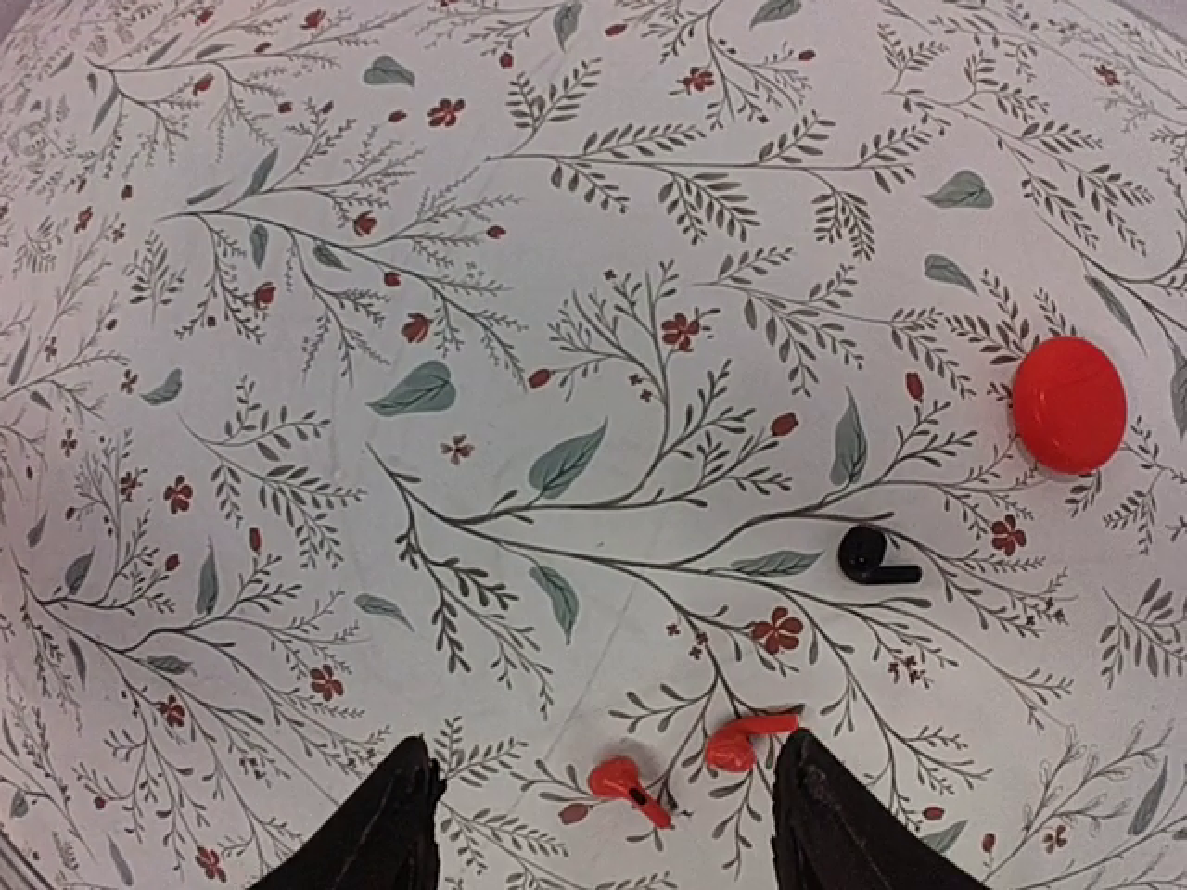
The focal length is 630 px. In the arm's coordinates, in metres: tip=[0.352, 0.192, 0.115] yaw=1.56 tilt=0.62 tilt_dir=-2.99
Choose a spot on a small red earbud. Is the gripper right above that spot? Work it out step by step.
Small red earbud: pixel (727, 750)
Where the gripper would land: (642, 658)
Offset right in the image: about 0.027 m
Offset up in the image: about -0.030 m
Image right, in the arm's axes = (cos(yaw), sin(yaw)) = (cos(1.56), sin(1.56)) = (0.011, 1.000)
Image up, in the arm's axes = (-sin(yaw), cos(yaw)) = (-1.000, 0.011)
Move = offset right * image right + offset up * image up = 0.027 * (0.011, 1.000) + (-0.030) * (-1.000, 0.011) = (0.030, 0.027) m
Target = tip + move = (0.352, 0.192) + (0.030, 0.027) = (0.382, 0.219) m
Length of the move = sqrt(0.030^2 + 0.027^2) = 0.040 m
Lined up (within 0.02 m)? 0.040 >= 0.02, so no
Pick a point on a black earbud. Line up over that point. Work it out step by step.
Black earbud: pixel (863, 546)
Where the gripper would land: (642, 658)
Offset right in the image: about 0.074 m
Offset up in the image: about 0.034 m
Image right, in the arm's axes = (cos(yaw), sin(yaw)) = (cos(1.56), sin(1.56)) = (0.011, 1.000)
Image up, in the arm's axes = (-sin(yaw), cos(yaw)) = (-1.000, 0.011)
Move = offset right * image right + offset up * image up = 0.074 * (0.011, 1.000) + 0.034 * (-1.000, 0.011) = (-0.033, 0.074) m
Target = tip + move = (0.352, 0.192) + (-0.033, 0.074) = (0.319, 0.266) m
Length of the move = sqrt((-0.033)^2 + 0.074^2) = 0.081 m
Already lined up (within 0.02 m)? 0.081 >= 0.02, so no
